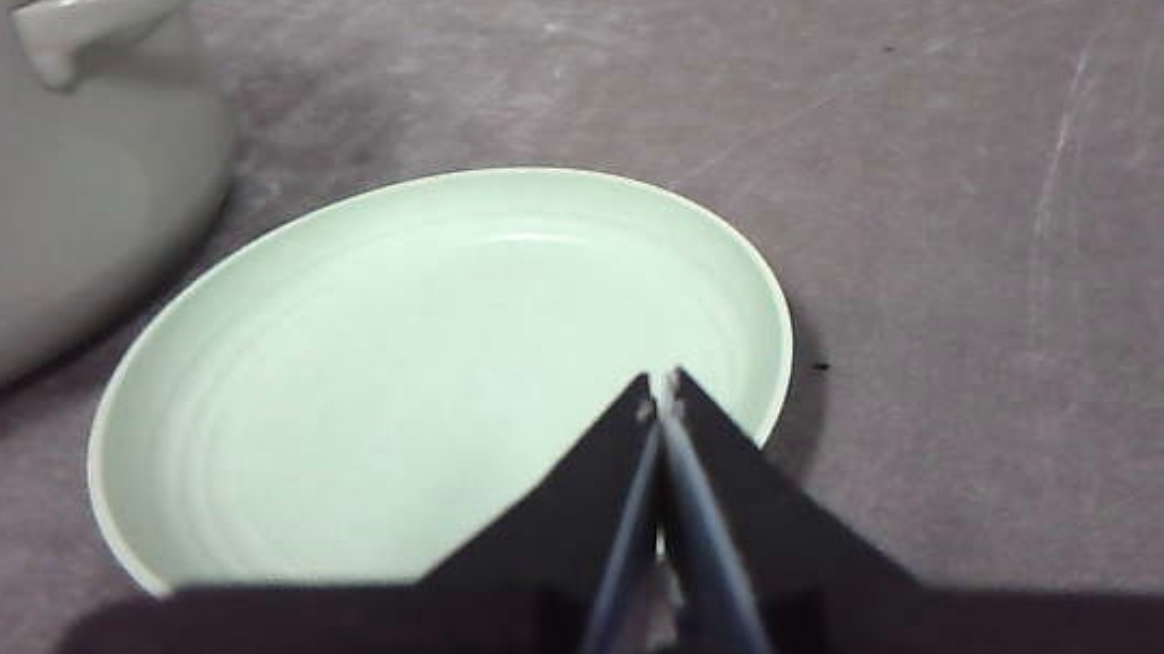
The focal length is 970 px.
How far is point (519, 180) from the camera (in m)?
0.37
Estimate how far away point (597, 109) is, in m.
0.47
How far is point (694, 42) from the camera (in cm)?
53.1
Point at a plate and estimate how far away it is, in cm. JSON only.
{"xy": [340, 404], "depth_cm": 30.3}
